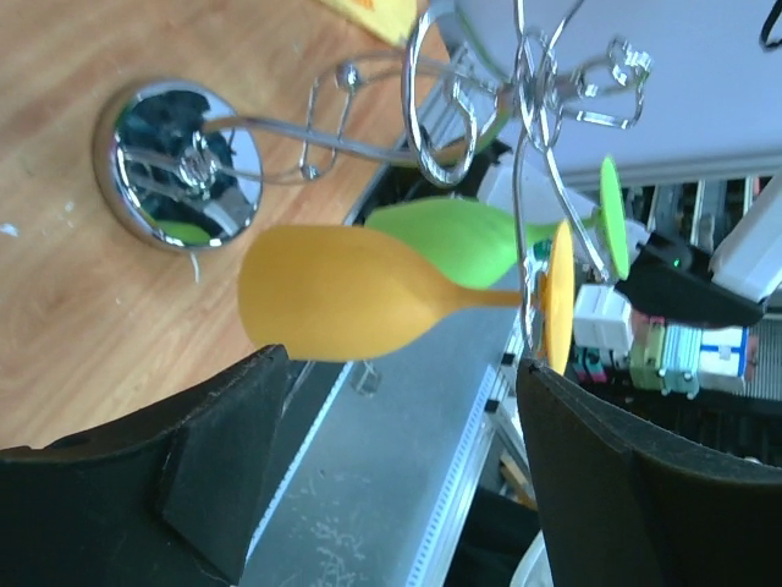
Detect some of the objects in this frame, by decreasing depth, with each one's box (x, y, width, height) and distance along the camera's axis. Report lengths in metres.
green box: [629, 323, 37, 68], 3.719 m
white plastic box: [699, 327, 50, 67], 3.531 m

